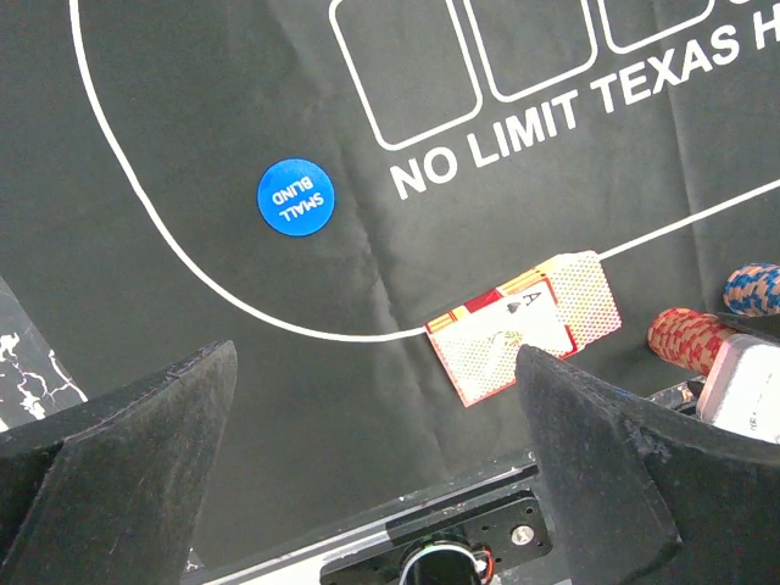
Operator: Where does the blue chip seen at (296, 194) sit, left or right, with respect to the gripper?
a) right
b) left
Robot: b)
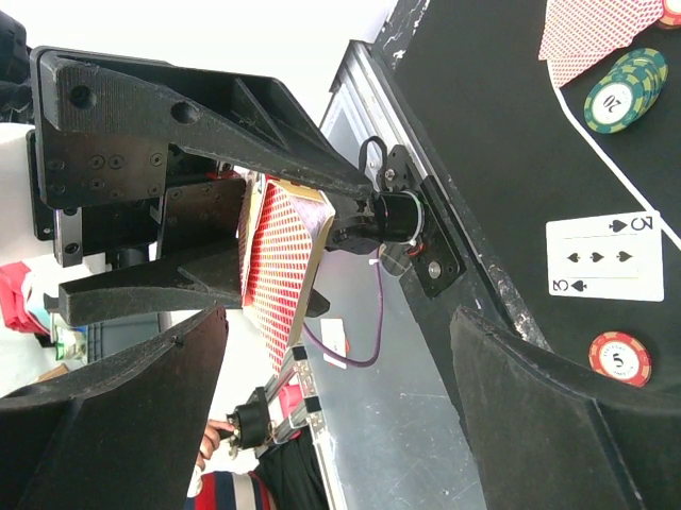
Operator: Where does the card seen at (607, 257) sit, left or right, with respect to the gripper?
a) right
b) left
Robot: a)
